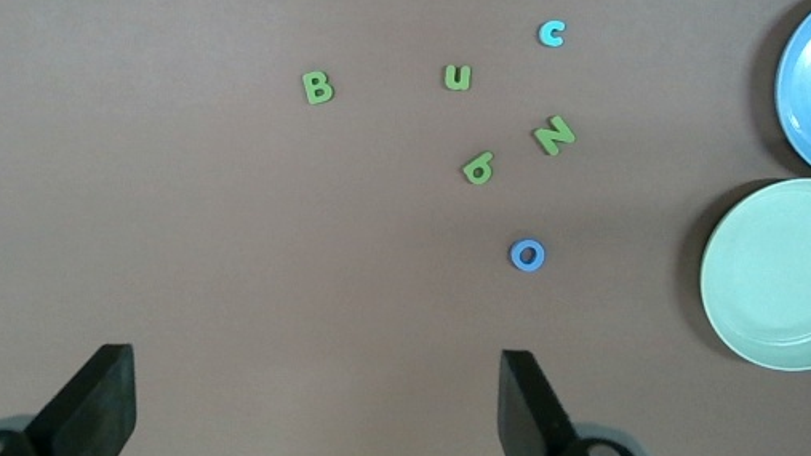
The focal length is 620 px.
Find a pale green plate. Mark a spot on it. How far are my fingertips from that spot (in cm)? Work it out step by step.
Where the fingertips would meet: pixel (318, 380), depth ≈ 16.4 cm
Pale green plate: pixel (784, 258), depth ≈ 62.8 cm
Ahead = object depth − fingertip depth = 62.8 − 16.4 = 46.4 cm
Right of the fingertips ≈ 44.8 cm
Down from the fingertips ≈ 5.3 cm
Distance = √(ahead² + right² + down²) = √(46.4² + 44.8² + 5.3²) = 64.7 cm
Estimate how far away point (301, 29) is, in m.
0.615
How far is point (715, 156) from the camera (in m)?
0.626
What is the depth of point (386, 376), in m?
0.656
